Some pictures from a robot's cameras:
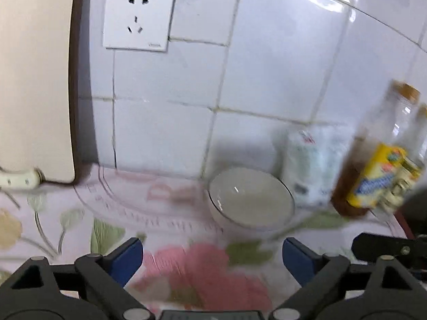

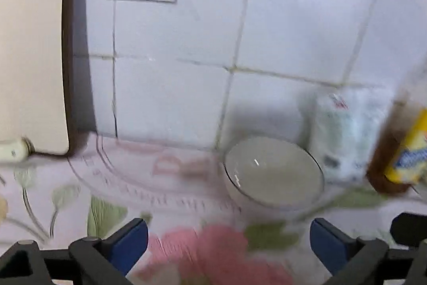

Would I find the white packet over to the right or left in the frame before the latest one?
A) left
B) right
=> B) right
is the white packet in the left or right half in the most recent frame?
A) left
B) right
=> B) right
